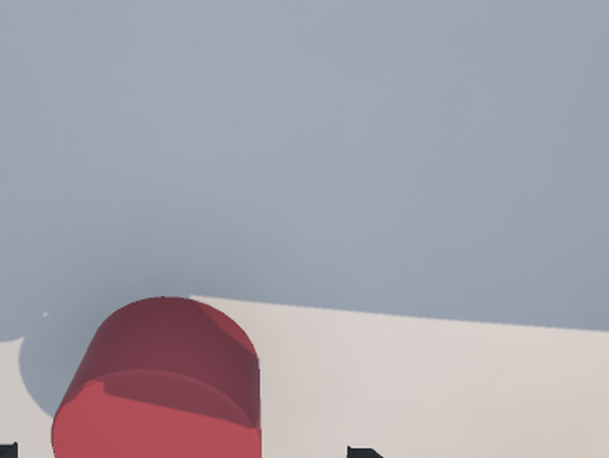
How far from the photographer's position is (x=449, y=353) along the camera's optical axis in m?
0.154

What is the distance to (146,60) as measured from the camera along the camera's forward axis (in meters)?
0.115

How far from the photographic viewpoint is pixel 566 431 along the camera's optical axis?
17.0 cm

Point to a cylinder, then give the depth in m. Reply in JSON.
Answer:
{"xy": [163, 413], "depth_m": 0.108}

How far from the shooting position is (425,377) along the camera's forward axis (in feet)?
0.513

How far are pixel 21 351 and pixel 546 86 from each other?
0.158 meters

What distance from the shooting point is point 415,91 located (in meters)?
0.125

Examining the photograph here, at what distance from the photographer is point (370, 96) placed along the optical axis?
0.407 feet

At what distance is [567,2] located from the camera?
122 mm

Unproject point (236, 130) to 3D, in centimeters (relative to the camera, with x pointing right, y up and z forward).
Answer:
(-1.7, 2.3, 12.3)

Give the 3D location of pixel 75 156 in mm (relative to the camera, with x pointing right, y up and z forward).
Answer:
(-58, 19, 120)

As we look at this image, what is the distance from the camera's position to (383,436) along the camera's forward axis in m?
0.165
